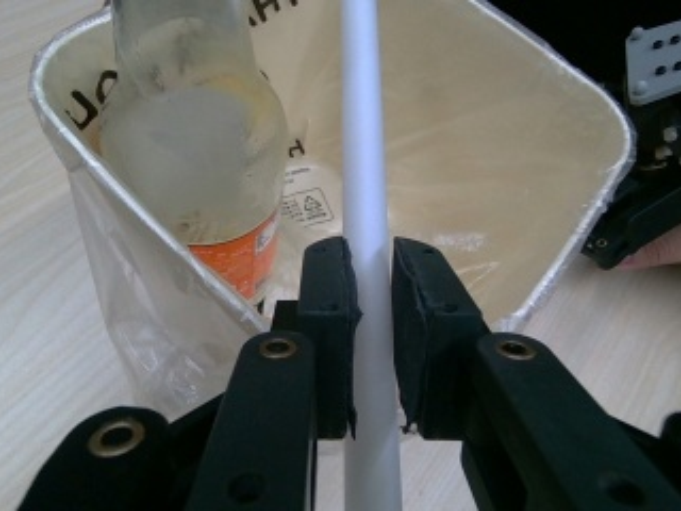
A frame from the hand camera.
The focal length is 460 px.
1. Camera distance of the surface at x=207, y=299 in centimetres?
Roughly 11.4 cm from the viewpoint.
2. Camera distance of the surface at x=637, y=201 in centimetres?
Roughly 25.5 cm from the viewpoint.
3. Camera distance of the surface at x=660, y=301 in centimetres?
Roughly 31.7 cm from the viewpoint.
